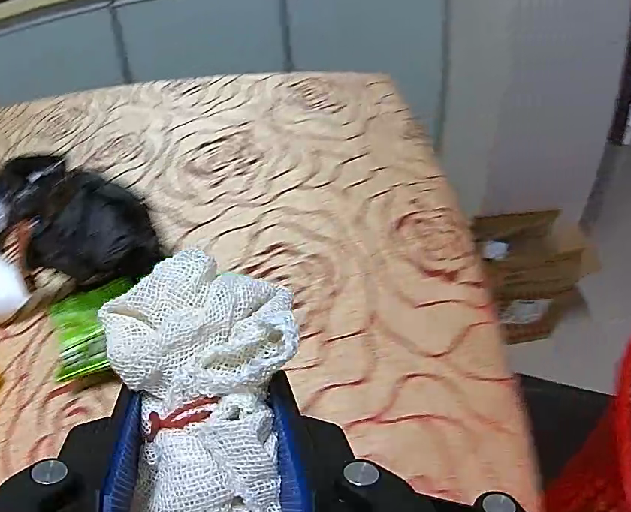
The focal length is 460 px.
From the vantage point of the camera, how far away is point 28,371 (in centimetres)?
19.3

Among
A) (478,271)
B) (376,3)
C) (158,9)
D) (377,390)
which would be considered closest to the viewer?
(377,390)

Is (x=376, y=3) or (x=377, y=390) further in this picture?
(x=376, y=3)

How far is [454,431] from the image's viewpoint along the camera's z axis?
0.592ft

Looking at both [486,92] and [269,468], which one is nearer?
[269,468]

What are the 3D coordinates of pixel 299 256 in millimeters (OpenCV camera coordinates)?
(-9, 0, 259)

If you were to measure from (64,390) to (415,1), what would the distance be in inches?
40.25

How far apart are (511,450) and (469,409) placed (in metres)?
0.027

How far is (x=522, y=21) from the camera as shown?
702mm

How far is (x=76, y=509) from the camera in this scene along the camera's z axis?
0.200 feet

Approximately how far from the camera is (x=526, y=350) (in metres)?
1.028

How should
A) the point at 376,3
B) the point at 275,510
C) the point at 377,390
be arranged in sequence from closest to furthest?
the point at 275,510 → the point at 377,390 → the point at 376,3

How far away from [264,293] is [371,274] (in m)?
0.145

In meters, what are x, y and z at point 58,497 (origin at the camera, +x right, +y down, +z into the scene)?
(-0.041, 0.041, 0.061)

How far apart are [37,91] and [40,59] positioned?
0.276ft

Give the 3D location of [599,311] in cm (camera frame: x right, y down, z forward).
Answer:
(81.6, 13.9, 111.9)

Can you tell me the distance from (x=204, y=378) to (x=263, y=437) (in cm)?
1.9

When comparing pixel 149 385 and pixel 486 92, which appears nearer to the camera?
pixel 149 385

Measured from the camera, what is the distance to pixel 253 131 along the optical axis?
37.4 centimetres

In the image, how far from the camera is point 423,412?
18.7 centimetres

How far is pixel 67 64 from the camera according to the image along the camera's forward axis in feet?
2.855

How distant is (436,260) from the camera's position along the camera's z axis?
25.8 cm

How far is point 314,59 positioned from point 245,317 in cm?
97.9
